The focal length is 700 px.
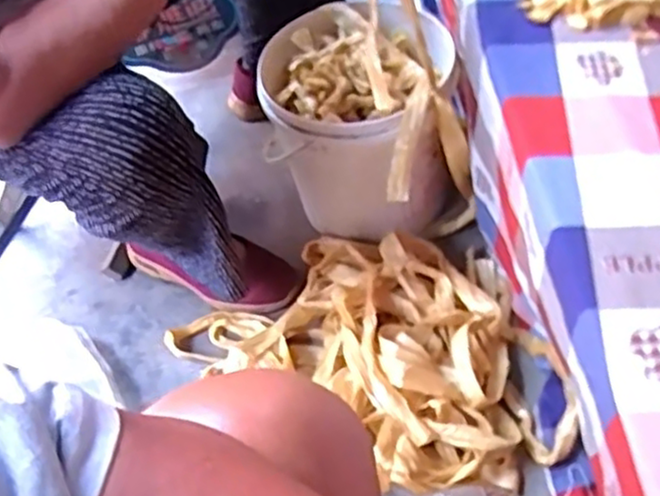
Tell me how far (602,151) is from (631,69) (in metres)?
0.104

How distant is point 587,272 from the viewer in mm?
514

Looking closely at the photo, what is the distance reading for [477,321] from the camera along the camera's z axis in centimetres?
85.0

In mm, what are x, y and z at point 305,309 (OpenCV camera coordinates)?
(-32, 81, 919)

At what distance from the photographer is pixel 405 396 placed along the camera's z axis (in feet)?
2.567

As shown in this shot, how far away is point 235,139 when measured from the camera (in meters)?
1.196

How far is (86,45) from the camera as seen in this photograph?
595 millimetres

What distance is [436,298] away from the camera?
0.860m

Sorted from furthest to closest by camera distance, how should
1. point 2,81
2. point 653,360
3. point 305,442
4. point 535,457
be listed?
point 535,457 > point 2,81 > point 653,360 > point 305,442

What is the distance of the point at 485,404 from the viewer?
2.569 ft

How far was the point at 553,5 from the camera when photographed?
0.689 m

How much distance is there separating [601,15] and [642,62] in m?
0.066

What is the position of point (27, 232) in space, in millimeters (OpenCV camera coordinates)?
(-471, -24, 1131)

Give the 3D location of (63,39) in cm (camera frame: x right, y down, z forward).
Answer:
(-21.4, -16.8, 58.6)

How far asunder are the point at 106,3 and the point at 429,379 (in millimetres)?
495

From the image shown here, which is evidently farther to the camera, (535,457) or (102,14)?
(535,457)

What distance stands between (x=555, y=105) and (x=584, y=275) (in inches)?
6.97

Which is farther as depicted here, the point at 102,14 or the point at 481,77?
the point at 481,77

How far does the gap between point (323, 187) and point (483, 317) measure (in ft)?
0.967

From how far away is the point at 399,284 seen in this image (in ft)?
2.923

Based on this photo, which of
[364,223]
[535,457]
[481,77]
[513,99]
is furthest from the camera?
[364,223]

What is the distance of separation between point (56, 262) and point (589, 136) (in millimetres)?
824

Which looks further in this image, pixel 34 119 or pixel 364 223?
pixel 364 223
